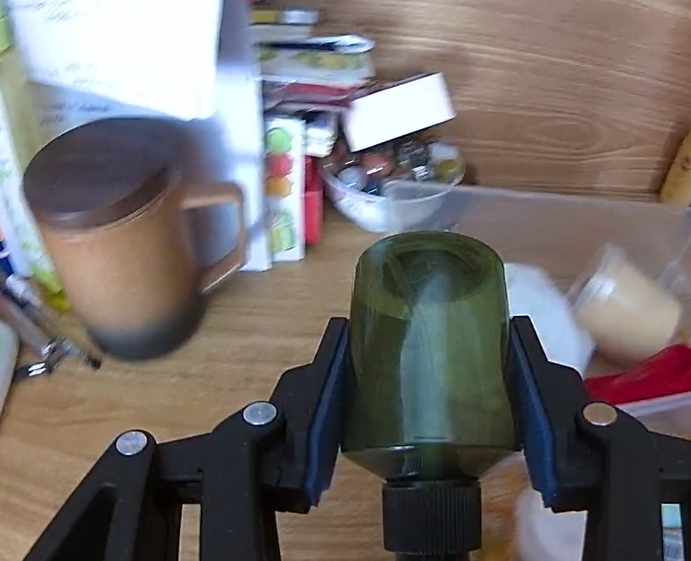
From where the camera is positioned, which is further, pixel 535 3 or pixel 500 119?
pixel 500 119

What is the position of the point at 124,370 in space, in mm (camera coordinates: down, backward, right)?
(58, -247, -137)

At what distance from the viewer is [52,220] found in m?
0.17

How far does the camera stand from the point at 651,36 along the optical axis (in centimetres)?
28.7

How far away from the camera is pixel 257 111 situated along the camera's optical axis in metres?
0.22

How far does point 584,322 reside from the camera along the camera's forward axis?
0.752 feet

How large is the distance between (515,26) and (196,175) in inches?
10.59

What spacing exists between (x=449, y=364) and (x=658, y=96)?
0.42 metres

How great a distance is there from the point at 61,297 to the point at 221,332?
4.80 inches

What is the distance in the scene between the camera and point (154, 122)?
0.728 ft

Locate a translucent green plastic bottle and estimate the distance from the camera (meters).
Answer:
(431, 351), 0.091 meters

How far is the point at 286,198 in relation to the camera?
279 millimetres

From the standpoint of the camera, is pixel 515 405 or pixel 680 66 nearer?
pixel 515 405

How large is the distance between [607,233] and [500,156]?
140mm

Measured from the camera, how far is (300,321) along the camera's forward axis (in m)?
0.28

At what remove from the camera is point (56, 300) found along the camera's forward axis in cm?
26.7

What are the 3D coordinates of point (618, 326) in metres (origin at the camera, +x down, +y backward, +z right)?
(0.031, -0.222, 0.155)

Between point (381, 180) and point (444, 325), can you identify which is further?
point (381, 180)
